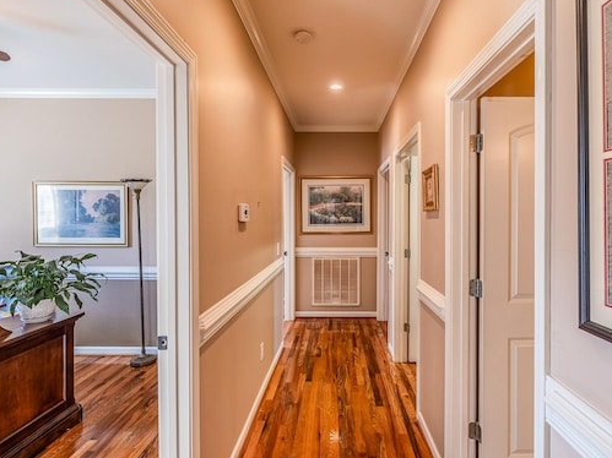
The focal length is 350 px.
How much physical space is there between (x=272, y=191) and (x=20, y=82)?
2605mm

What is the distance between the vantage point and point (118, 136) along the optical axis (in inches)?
147

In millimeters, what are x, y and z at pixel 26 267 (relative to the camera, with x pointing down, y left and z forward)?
(235, 1686, 2284)

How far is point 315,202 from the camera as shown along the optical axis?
482 centimetres

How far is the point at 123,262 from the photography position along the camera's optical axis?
12.4 ft

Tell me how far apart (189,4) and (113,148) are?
2.78 metres

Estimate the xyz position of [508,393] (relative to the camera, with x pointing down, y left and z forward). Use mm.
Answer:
(768, -944, 1547)

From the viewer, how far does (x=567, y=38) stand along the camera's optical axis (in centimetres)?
80

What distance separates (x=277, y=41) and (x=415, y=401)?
2.82m

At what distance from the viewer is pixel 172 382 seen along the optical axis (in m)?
1.37

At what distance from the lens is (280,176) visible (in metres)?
3.62

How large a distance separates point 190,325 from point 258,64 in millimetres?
1974

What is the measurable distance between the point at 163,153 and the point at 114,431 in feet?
6.71

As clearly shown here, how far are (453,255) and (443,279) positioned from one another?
21cm

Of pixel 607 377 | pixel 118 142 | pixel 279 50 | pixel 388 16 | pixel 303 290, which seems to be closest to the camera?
pixel 607 377

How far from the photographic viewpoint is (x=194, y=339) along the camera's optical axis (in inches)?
55.6

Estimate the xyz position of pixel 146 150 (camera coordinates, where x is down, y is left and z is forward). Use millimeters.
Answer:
(-807, 1608, 3722)

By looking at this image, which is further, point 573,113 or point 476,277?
point 476,277

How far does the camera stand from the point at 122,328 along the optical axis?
3791 millimetres

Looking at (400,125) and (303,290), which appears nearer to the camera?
(400,125)

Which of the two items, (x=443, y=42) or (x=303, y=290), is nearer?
(x=443, y=42)

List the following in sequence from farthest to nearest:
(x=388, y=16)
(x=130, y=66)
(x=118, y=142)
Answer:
(x=118, y=142) > (x=130, y=66) > (x=388, y=16)

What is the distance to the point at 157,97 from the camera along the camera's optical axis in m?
1.40
